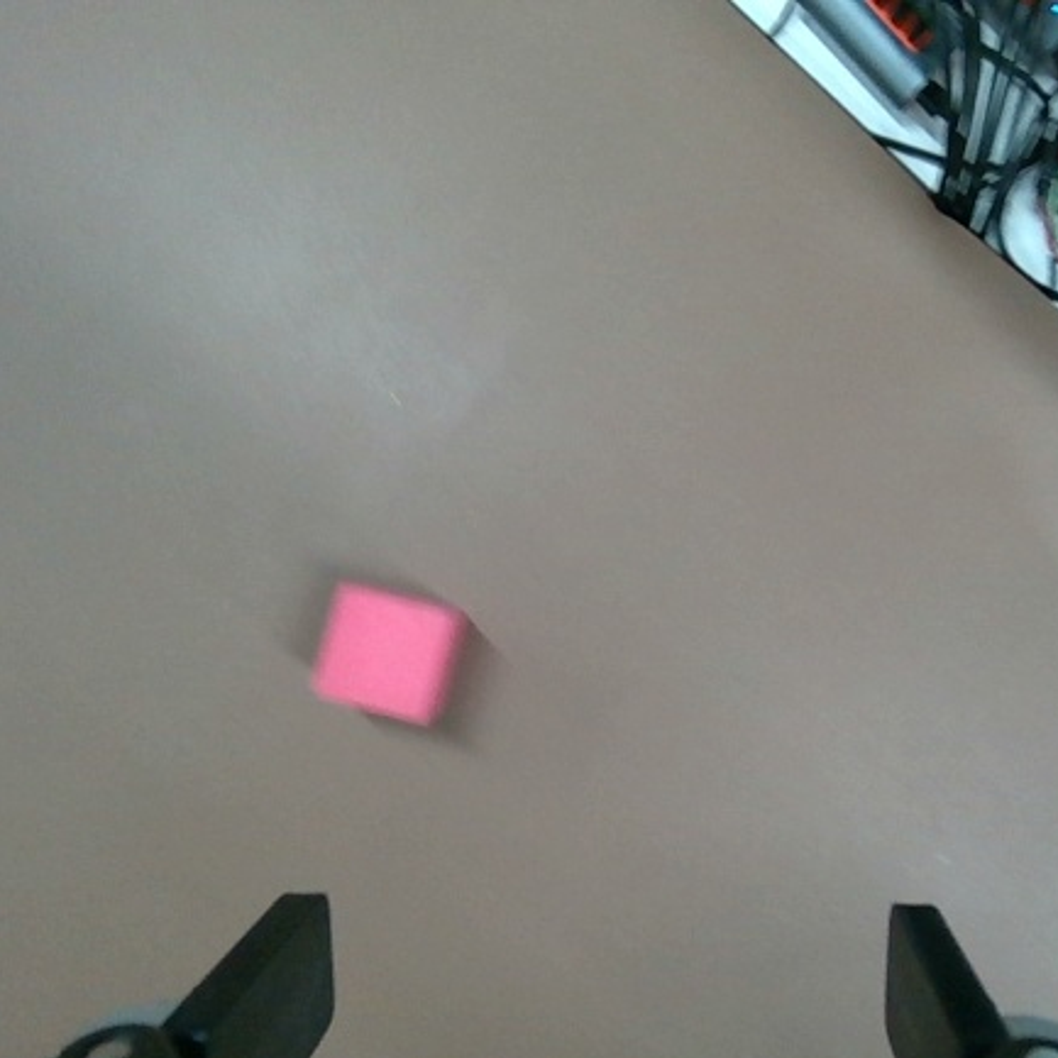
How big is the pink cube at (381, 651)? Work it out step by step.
Real size ≈ 6.8 cm
Edges: (325, 637), (453, 670)
Size in pixels = √((453 − 325)² + (670 − 637)²) = 132 px
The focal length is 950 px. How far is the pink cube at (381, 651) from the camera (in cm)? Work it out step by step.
Distance from the camera = focal length × real size / size in pixels = 950 × 6.8 / 132 = 48.9 cm
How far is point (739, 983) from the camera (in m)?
0.575
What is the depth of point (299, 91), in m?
0.554
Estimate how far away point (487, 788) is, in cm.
56.2
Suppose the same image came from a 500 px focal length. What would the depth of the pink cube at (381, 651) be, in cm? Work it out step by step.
Distance from the camera = focal length × real size / size in pixels = 500 × 6.8 / 132 = 25.8 cm
